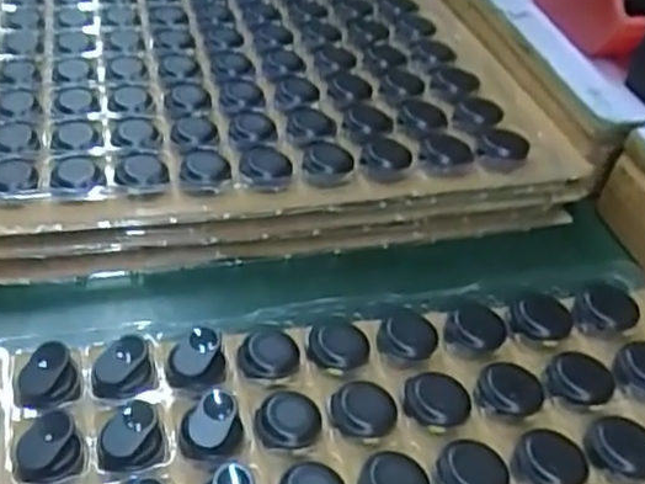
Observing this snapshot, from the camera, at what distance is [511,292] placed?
1.366 ft

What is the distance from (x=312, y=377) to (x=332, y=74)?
23.6 centimetres

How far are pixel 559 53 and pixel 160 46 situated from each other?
0.27 metres

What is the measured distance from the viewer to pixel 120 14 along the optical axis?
52.7cm

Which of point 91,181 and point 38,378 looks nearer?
point 38,378

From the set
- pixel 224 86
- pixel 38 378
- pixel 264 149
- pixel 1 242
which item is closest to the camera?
pixel 38 378

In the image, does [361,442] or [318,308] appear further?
[318,308]

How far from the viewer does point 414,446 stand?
1.127 ft

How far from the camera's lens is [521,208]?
1.491 ft

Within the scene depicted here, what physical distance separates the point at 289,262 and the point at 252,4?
229 mm

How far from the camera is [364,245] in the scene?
1.453 ft

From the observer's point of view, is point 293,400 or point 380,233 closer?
point 293,400

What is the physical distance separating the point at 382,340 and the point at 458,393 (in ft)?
0.14

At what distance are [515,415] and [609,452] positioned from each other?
4.0cm

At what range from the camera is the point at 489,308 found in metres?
0.41

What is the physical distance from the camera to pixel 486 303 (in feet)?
1.34

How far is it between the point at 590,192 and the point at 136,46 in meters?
0.31

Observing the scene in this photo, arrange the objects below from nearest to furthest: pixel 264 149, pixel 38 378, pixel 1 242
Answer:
1. pixel 38 378
2. pixel 1 242
3. pixel 264 149

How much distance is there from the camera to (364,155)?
0.43 meters

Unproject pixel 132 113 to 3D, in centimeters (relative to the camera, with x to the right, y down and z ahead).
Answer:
(-11.9, -8.0, 43.9)

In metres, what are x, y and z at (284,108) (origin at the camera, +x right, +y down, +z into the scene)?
(-0.025, -0.085, 0.463)

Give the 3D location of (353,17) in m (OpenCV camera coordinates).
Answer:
(0.021, -0.167, 0.548)

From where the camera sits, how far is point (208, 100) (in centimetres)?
45.7
